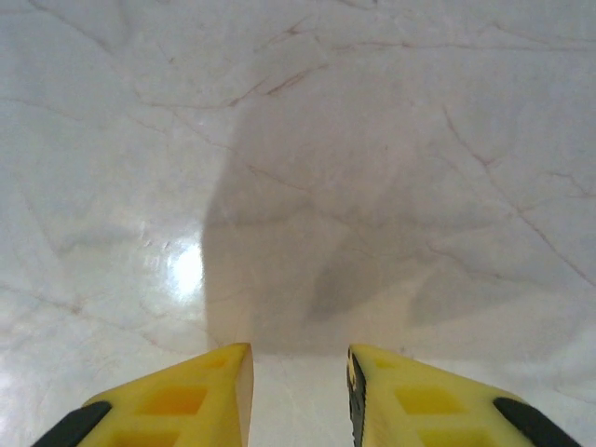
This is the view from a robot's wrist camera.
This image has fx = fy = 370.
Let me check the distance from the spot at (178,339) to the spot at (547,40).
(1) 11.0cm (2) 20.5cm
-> 1
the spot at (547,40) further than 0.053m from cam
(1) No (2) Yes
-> 2
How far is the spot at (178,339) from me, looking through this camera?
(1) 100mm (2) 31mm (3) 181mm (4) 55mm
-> 1
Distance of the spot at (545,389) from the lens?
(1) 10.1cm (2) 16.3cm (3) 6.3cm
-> 1
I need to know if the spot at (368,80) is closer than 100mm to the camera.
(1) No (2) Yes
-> 2
